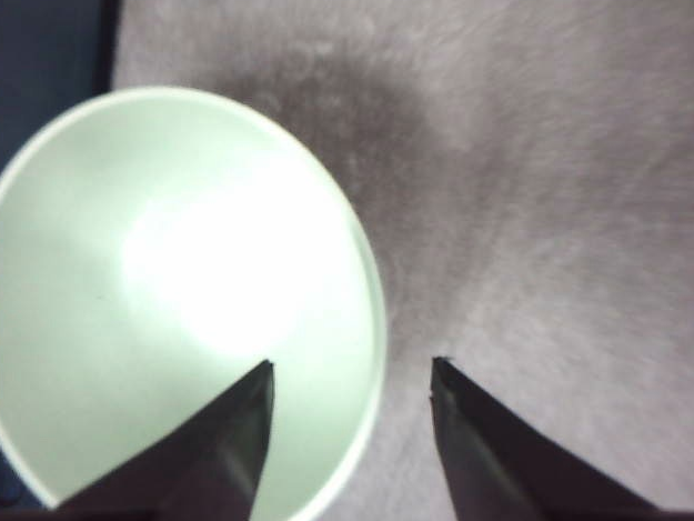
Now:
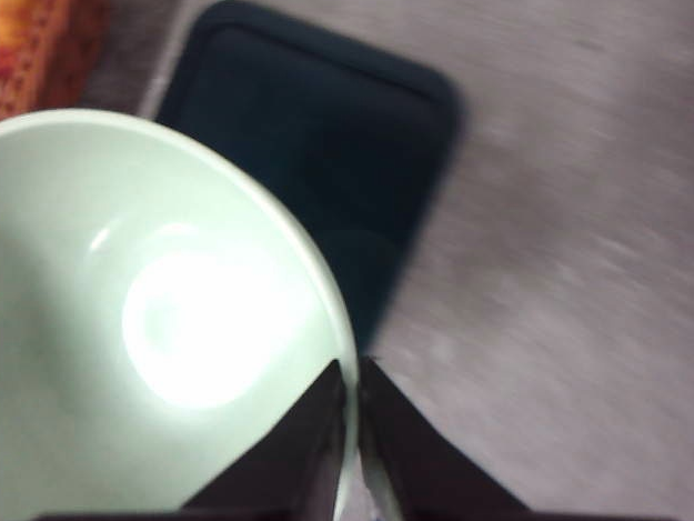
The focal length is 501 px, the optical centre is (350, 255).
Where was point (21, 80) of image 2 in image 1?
out of view
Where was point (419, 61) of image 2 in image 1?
out of view
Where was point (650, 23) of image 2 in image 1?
out of view
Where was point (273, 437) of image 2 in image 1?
on the gripper
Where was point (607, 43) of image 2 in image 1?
out of view
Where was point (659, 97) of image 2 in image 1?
out of view
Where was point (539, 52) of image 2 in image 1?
out of view
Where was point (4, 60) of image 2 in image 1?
out of view
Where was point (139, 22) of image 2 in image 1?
out of view
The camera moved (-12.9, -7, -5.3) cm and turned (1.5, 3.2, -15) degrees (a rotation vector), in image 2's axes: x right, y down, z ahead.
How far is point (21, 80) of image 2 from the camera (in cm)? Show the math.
Same point in image 1: out of view, so can't triangulate
Depth ~ 22.8 cm
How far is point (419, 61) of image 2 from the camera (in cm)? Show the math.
Same point in image 1: out of view, so can't triangulate
Depth ~ 25.8 cm
